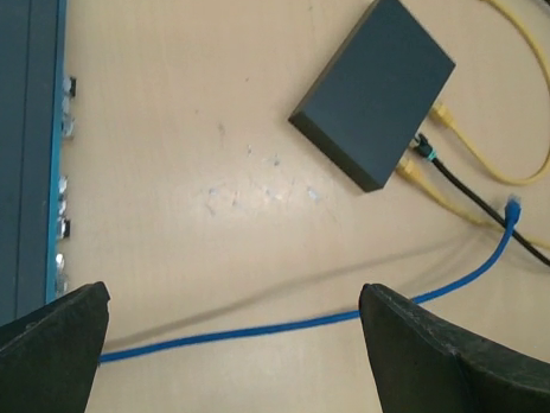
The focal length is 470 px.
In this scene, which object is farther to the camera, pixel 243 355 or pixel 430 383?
pixel 243 355

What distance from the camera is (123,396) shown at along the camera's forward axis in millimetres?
314

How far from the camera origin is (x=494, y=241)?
0.494 meters

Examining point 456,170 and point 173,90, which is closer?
point 173,90

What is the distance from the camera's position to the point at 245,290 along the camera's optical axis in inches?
14.41

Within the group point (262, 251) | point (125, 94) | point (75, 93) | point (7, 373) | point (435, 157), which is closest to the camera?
point (7, 373)

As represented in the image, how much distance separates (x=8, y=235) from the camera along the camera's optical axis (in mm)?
262

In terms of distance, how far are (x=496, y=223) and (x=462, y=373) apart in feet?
1.522

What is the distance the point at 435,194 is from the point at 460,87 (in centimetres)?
12.4

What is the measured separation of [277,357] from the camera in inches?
14.59

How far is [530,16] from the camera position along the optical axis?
56.2cm

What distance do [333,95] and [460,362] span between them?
0.336m

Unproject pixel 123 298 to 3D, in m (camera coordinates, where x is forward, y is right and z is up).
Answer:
(0.324, -0.109, -0.066)

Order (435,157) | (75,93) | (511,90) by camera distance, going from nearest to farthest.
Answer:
(75,93)
(435,157)
(511,90)

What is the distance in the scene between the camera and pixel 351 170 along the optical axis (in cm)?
41.2

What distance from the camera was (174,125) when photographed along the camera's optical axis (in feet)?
1.174

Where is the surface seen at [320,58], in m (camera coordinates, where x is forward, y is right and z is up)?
(0.425, 0.040, 0.131)

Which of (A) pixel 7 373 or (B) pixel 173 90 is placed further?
(B) pixel 173 90

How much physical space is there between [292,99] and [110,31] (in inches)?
6.05

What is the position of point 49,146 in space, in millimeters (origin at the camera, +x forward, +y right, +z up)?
(278, -138, 37)

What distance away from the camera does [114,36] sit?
0.346m

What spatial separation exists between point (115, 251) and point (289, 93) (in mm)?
198

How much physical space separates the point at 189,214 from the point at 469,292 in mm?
299
